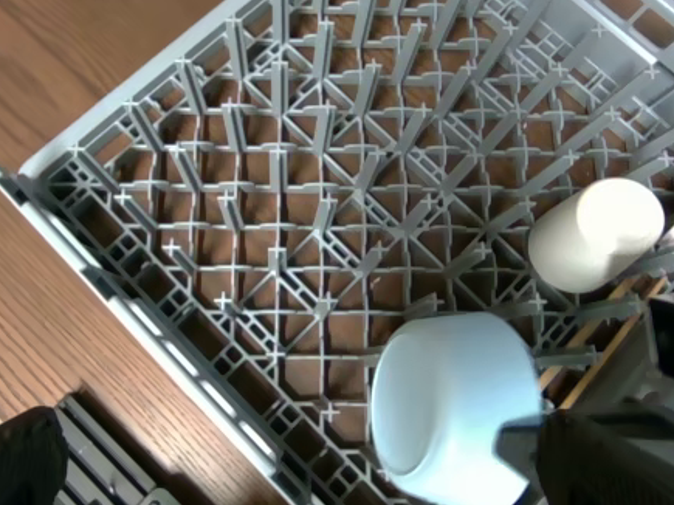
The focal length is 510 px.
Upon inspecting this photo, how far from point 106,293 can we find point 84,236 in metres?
0.12

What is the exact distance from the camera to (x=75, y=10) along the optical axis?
495 millimetres

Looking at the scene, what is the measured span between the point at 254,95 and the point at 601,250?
0.32 m

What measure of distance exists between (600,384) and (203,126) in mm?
410

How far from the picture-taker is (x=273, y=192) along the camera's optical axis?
0.46 m

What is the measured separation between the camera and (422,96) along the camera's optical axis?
50.0 centimetres

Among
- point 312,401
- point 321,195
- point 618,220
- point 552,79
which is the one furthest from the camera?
point 552,79

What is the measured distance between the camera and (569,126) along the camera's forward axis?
50.3 centimetres

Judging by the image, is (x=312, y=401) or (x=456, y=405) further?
(x=312, y=401)

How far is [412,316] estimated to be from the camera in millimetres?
439

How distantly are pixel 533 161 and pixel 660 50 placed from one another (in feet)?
0.45

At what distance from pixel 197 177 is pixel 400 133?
19.4cm

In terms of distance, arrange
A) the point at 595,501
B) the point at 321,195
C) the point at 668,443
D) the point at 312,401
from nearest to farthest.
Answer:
the point at 595,501, the point at 668,443, the point at 312,401, the point at 321,195

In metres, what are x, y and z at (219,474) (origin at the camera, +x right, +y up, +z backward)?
(-0.099, -0.186, -0.409)

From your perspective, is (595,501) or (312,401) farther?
(312,401)

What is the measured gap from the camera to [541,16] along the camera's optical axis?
1.695 ft

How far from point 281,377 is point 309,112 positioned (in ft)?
0.81

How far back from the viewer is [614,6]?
0.48 meters

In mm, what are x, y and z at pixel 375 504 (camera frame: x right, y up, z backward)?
(31, -204, -406)

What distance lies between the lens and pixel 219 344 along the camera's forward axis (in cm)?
42.1

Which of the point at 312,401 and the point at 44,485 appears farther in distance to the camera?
the point at 312,401

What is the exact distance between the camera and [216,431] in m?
0.42

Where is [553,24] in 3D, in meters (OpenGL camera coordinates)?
(0.211, 0.224, -0.513)
